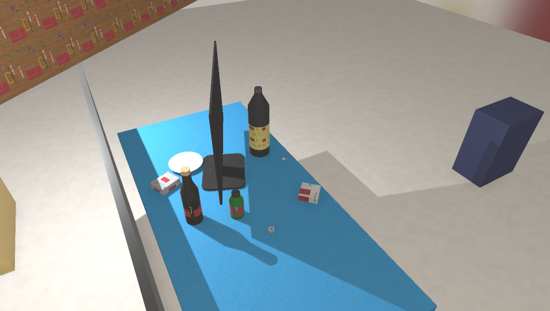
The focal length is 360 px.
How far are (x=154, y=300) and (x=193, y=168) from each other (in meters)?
0.865

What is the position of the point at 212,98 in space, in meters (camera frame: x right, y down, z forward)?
(-0.185, -0.169, 1.060)

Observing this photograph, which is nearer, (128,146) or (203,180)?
(203,180)

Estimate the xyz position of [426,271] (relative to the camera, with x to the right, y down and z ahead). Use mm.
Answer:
(762, 586, 1807)

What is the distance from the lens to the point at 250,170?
148.7 cm

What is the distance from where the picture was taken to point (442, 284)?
1.750m

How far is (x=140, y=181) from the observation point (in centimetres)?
143.3

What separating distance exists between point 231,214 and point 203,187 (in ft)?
0.621

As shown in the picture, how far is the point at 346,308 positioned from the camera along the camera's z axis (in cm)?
101.3

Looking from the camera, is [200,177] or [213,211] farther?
[200,177]

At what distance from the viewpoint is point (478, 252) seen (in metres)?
1.903

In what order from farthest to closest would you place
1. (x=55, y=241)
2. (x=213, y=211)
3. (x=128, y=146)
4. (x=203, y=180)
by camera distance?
(x=55, y=241) > (x=128, y=146) > (x=203, y=180) > (x=213, y=211)

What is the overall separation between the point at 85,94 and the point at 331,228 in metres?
0.981

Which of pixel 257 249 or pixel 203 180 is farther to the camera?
pixel 203 180

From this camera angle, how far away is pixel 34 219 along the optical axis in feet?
6.779

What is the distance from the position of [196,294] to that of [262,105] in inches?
28.75

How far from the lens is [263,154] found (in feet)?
5.100

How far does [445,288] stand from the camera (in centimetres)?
173.3

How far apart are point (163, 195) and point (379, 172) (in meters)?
1.540

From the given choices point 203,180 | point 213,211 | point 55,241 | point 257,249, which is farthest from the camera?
point 55,241

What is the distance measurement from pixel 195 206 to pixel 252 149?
1.413ft

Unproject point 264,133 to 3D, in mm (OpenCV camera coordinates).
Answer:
(-42, -90, 1493)

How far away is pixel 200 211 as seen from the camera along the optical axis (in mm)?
1240
